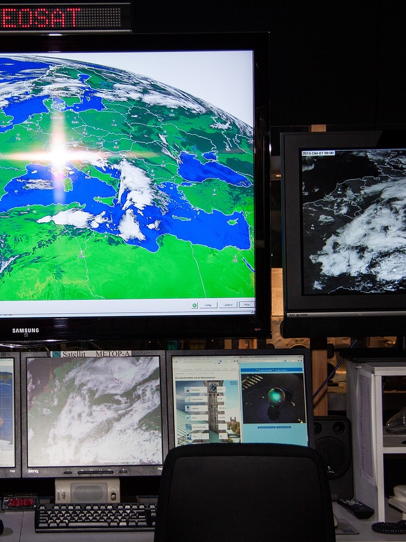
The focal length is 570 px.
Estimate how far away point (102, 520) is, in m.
1.72
